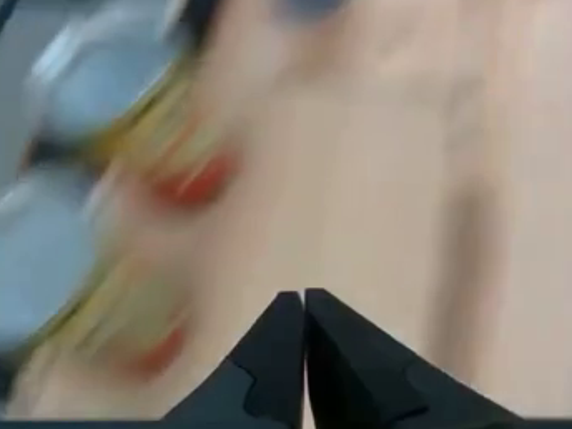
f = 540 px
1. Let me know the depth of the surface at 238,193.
12.2 in
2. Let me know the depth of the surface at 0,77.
64.9 in
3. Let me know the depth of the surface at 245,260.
11.5 in
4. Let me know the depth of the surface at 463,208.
12.8 in
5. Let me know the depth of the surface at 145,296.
9.0 in
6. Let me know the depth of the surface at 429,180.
11.4 in
